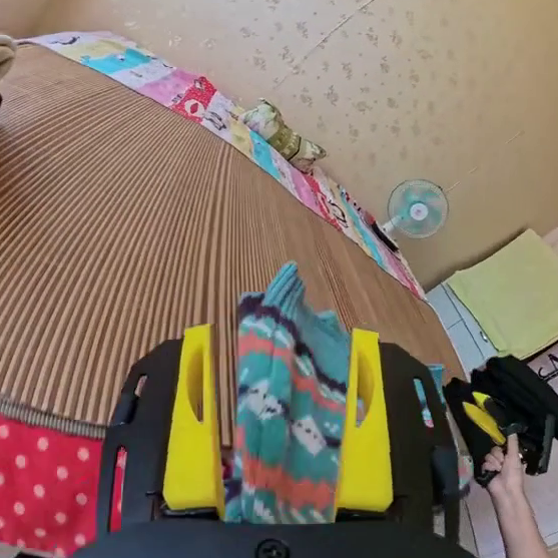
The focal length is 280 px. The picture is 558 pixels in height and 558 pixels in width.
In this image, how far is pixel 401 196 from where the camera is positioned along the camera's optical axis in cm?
219.3

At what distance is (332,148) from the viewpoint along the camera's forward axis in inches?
85.11

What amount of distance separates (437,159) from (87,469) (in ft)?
9.48

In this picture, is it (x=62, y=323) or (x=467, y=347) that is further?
(x=467, y=347)

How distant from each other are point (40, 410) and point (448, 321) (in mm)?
3495

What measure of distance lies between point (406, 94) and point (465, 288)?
223.7 centimetres

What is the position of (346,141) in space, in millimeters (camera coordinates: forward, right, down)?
(2132, 519, -1112)

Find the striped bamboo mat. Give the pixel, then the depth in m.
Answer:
[81,243], 0.362 m

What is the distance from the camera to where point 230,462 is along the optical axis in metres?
0.27

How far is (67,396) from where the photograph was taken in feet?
0.72

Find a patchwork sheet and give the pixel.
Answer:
[1, 464]

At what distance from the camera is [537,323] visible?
2.27 meters

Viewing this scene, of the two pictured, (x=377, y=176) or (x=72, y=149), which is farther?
(x=377, y=176)

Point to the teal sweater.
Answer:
(287, 414)

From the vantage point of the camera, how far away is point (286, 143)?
1.78 m

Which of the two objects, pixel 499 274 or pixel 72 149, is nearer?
pixel 72 149

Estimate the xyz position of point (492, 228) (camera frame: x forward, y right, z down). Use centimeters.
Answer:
(276.4, 246.1, -69.6)

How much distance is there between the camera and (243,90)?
1.83m

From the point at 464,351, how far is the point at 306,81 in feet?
9.58

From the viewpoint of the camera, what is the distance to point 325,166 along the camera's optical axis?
88.62 inches
